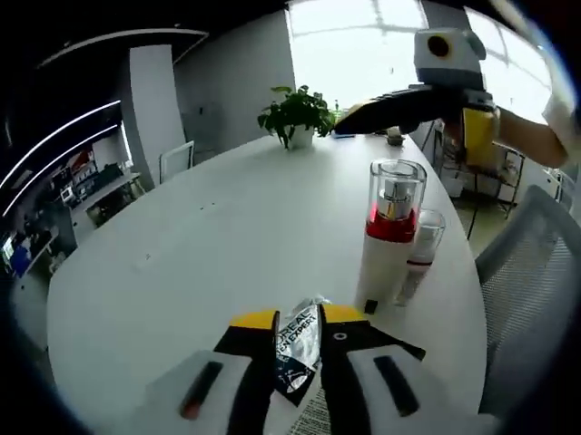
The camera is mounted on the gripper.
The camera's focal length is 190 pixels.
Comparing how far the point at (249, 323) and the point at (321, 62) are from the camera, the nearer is the point at (249, 323).
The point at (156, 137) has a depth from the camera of one hundred ninety-four centimetres.
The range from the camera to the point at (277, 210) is forty-two centimetres.
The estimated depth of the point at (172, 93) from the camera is one hundred ninety-three centimetres.
